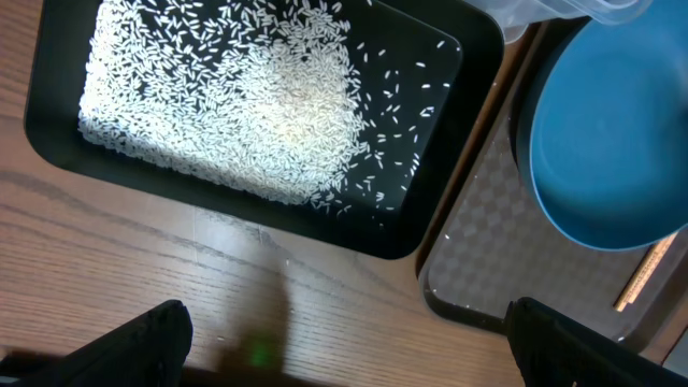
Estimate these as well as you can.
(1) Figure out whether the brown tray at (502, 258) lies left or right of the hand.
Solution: right
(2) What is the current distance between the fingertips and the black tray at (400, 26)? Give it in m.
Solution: 0.232 m
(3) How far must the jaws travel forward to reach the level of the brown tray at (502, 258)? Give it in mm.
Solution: 204 mm
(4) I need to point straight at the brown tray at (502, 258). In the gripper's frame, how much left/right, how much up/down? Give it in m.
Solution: right 0.151 m, down 0.131 m
